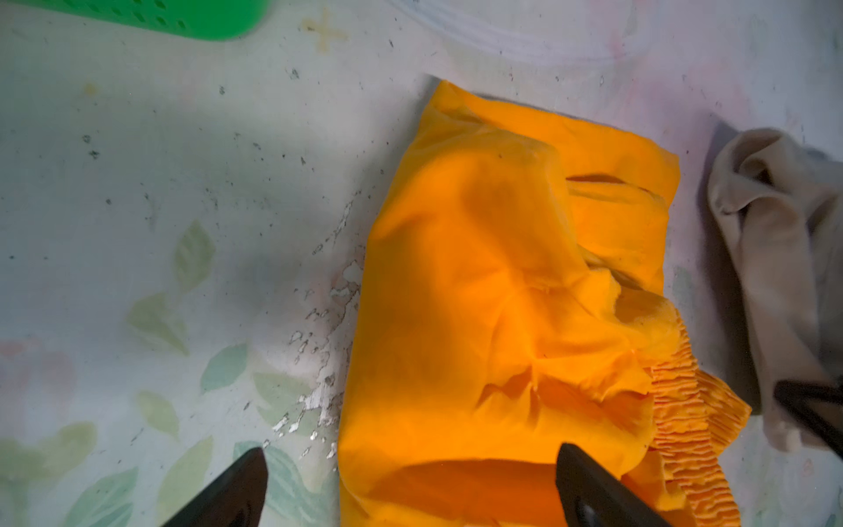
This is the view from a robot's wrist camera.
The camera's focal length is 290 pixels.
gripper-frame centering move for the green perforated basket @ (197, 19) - 9 cm to the left / 13 cm up
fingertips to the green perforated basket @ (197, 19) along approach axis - 10 cm
